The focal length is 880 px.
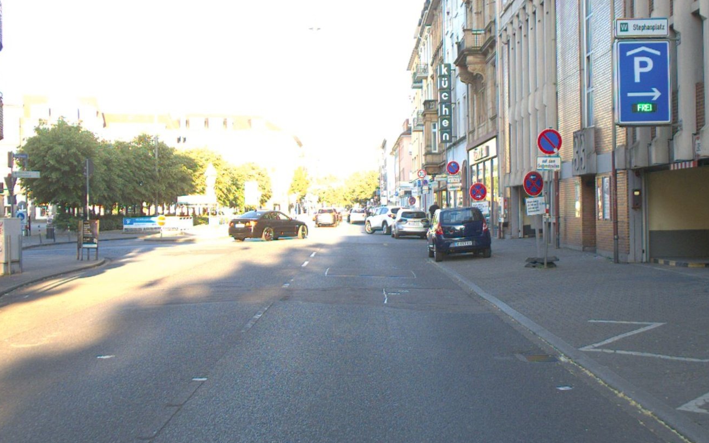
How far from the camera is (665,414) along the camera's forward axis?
6813 mm

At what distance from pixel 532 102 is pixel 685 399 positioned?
25276mm

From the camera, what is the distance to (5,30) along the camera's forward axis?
94.1 feet

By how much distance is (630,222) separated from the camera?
2088cm

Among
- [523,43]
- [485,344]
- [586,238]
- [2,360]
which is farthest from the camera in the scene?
[523,43]

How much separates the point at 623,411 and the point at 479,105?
1548 inches

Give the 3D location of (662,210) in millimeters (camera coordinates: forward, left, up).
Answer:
(21110, -7453, 257)

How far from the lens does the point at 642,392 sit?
7562mm

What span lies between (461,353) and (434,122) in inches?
2252

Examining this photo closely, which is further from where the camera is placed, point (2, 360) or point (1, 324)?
point (1, 324)

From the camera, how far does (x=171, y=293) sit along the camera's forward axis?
16921 millimetres

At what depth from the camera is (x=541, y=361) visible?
9.49 metres

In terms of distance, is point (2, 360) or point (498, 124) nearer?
point (2, 360)

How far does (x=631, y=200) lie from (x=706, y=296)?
7.56m

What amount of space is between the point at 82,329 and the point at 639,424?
8125 mm

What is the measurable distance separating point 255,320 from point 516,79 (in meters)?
25.1

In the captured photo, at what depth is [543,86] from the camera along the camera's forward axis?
3013cm

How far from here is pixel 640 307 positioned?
12.9m

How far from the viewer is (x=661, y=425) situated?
6489 millimetres

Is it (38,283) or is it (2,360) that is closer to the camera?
(2,360)

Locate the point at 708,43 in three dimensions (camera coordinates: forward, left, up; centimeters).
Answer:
(1570, -640, 306)

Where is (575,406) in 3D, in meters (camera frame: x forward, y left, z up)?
(7.18, -1.80, -1.44)

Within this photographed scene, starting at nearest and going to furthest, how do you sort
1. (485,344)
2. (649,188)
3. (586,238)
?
(485,344) < (649,188) < (586,238)
